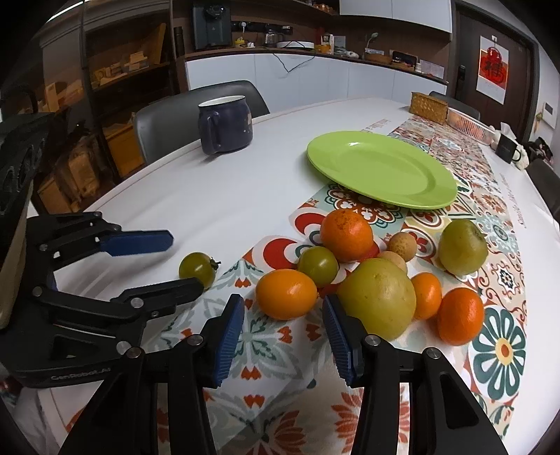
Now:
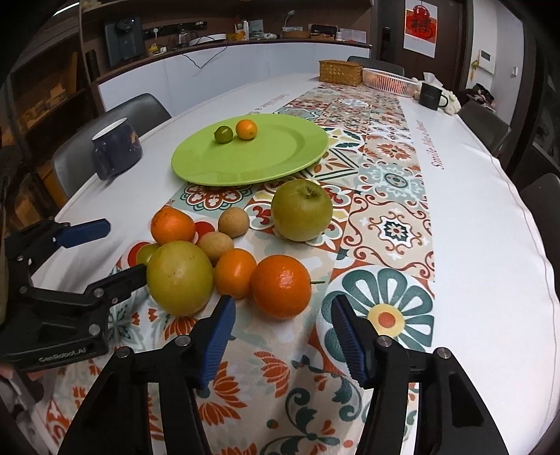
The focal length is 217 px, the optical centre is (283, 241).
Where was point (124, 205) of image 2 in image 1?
[242, 188]
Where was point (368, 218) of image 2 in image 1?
[490, 263]
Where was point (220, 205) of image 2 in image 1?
[376, 221]
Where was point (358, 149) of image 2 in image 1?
[469, 195]
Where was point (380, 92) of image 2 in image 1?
[464, 136]
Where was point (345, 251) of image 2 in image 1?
[481, 290]
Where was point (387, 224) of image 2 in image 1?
[501, 272]
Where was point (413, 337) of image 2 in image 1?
[516, 366]
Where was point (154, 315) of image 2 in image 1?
[317, 333]
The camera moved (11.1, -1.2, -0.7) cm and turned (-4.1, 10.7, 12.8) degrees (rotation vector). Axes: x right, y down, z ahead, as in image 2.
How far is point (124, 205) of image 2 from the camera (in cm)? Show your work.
In image 1: (242, 188)
Lens distortion: too large to triangulate
Depth by eye ≈ 23.4 cm
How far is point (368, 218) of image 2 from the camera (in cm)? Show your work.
In image 1: (490, 263)
Lens distortion: too large to triangulate
Depth by eye ≈ 19.8 cm
